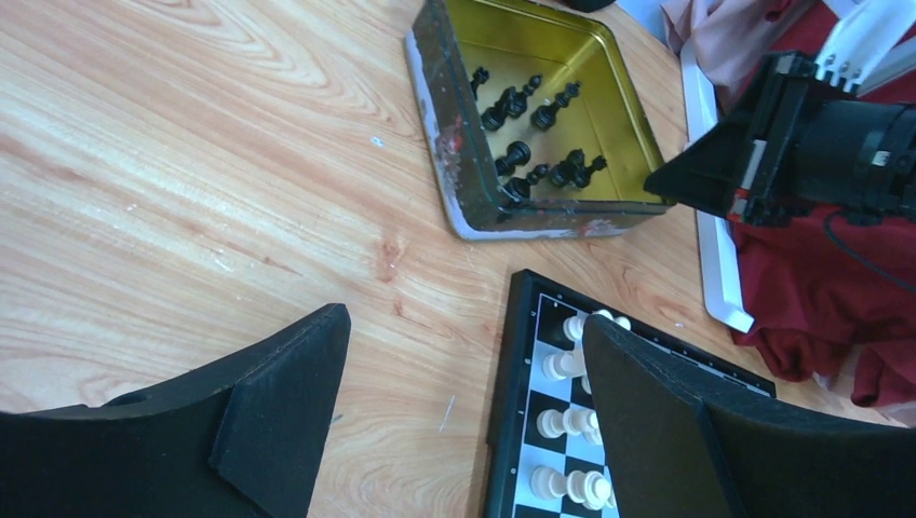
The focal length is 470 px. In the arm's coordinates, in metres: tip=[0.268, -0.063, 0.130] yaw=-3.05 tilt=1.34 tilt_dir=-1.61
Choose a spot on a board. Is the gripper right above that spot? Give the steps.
Board: at (544, 302)
Where the gripper would land: (349, 381)
Error right in the image ≈ 0.117 m
Error up in the image ≈ 0.062 m
Image right, in the arm's axes = (cos(yaw), sin(yaw)) = (cos(-3.05), sin(-3.05)) = (-0.996, -0.091)
Image up, in the arm's axes = (-sin(yaw), cos(yaw)) = (0.091, -0.996)
Move = error right × image right + error up × image up = 0.117 × (-0.996, -0.091) + 0.062 × (0.091, -0.996) = (-0.111, -0.072) m
Goal = tip + move = (0.268, -0.063) + (-0.111, -0.072) = (0.157, -0.135) m
Distance to move = √((-0.111)² + (-0.072)²) = 0.132 m
Lined up (within 0.02 m)? 0.132 ≥ 0.02, so no
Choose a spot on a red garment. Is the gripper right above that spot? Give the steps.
Red garment: at (825, 307)
Where the gripper would land: (349, 381)
Error right in the image ≈ 0.401 m
Error up in the image ≈ 0.101 m
Image right, in the arm's axes = (cos(yaw), sin(yaw)) = (cos(-3.05), sin(-3.05)) = (-0.996, -0.091)
Image up, in the arm's axes = (-sin(yaw), cos(yaw)) = (0.091, -0.996)
Move = error right × image right + error up × image up = 0.401 × (-0.996, -0.091) + 0.101 × (0.091, -0.996) = (-0.390, -0.137) m
Goal = tip + move = (0.268, -0.063) + (-0.390, -0.137) = (-0.122, -0.200) m
Distance to move = √((-0.390)² + (-0.137)²) = 0.413 m
Lined up (within 0.02 m)? 0.413 ≥ 0.02, so no
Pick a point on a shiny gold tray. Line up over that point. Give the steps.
Shiny gold tray: at (520, 38)
Where the gripper would land: (349, 381)
Error right in the image ≈ 0.088 m
Error up in the image ≈ 0.270 m
Image right, in the arm's axes = (cos(yaw), sin(yaw)) = (cos(-3.05), sin(-3.05)) = (-0.996, -0.091)
Image up, in the arm's axes = (-sin(yaw), cos(yaw)) = (0.091, -0.996)
Move = error right × image right + error up × image up = 0.088 × (-0.996, -0.091) + 0.270 × (0.091, -0.996) = (-0.063, -0.277) m
Goal = tip + move = (0.268, -0.063) + (-0.063, -0.277) = (0.205, -0.340) m
Distance to move = √((-0.063)² + (-0.277)²) = 0.284 m
Lined up to begin with (within 0.02 m)? 0.284 ≥ 0.02, so no
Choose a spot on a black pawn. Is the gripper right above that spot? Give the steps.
Black pawn: at (544, 113)
Where the gripper would land: (349, 381)
Error right in the image ≈ 0.121 m
Error up in the image ≈ 0.219 m
Image right, in the arm's axes = (cos(yaw), sin(yaw)) = (cos(-3.05), sin(-3.05)) = (-0.996, -0.091)
Image up, in the arm's axes = (-sin(yaw), cos(yaw)) = (0.091, -0.996)
Move = error right × image right + error up × image up = 0.121 × (-0.996, -0.091) + 0.219 × (0.091, -0.996) = (-0.101, -0.229) m
Goal = tip + move = (0.268, -0.063) + (-0.101, -0.229) = (0.167, -0.292) m
Distance to move = √((-0.101)² + (-0.229)²) = 0.250 m
Lined up (within 0.02 m)? 0.250 ≥ 0.02, so no
